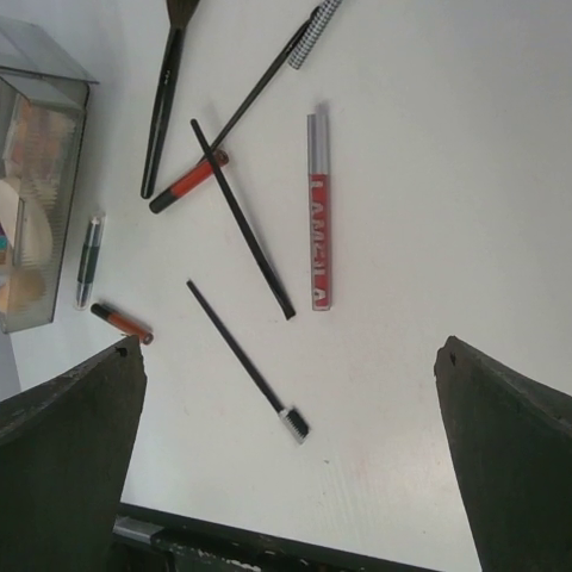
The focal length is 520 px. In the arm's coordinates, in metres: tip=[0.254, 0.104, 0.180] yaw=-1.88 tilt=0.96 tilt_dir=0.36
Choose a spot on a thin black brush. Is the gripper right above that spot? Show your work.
Thin black brush: at (290, 416)
Spot straight below the gripper: (506, 270)
Offset right in the image ≈ -0.153 m
Offset up in the image ≈ -0.131 m
Image right, in the arm's axes = (cos(yaw), sin(yaw)) = (cos(-1.88), sin(-1.88)) = (-0.304, -0.953)
Image up, in the arm's axes = (-sin(yaw), cos(yaw)) = (0.953, -0.304)
Move = offset right * image right + offset up * image up = -0.153 * (-0.304, -0.953) + (-0.131) * (0.953, -0.304) = (-0.078, 0.186) m
New position = tip + move = (0.254, 0.104) + (-0.078, 0.186) = (0.176, 0.290) m
Distance to move = sqrt((-0.078)^2 + 0.186^2) = 0.202 m
Lined up (within 0.02 m)? 0.202 >= 0.02, so no
